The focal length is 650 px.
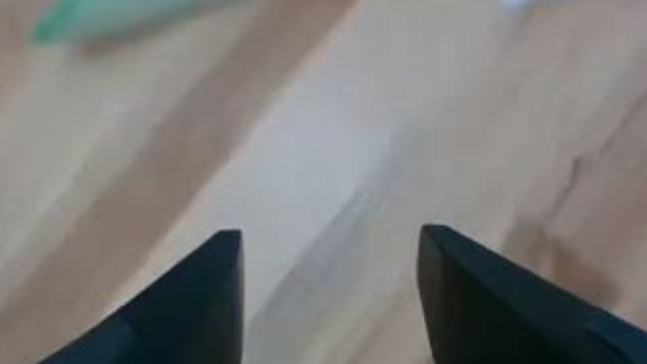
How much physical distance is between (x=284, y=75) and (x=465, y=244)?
0.150m

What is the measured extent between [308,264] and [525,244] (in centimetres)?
7.3

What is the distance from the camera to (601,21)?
229 millimetres

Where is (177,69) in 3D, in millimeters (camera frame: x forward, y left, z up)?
(245, 56, 43)

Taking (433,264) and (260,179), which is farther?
(260,179)

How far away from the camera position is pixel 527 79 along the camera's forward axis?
230mm

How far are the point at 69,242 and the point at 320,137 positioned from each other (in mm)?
104

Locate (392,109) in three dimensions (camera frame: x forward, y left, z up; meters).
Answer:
(0.234, -0.024, 0.026)

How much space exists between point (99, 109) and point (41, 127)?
26mm

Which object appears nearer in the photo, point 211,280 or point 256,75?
point 211,280

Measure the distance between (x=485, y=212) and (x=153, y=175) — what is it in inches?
4.73

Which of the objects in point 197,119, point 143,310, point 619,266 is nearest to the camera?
point 143,310

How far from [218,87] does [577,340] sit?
19.2 centimetres

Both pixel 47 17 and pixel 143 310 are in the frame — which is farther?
pixel 47 17

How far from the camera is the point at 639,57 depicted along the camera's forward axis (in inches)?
8.91

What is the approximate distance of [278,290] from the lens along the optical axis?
23.3 centimetres

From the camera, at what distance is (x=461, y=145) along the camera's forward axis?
9.06 inches

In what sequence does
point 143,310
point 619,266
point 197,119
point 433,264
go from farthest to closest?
point 197,119 → point 619,266 → point 433,264 → point 143,310

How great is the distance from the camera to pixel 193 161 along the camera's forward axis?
24.1 cm

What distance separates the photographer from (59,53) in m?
0.251

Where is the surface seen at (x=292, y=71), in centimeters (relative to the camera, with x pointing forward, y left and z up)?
(24.0, 1.2, 4.1)

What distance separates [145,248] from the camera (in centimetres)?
24.0

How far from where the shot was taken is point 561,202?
22.5 centimetres
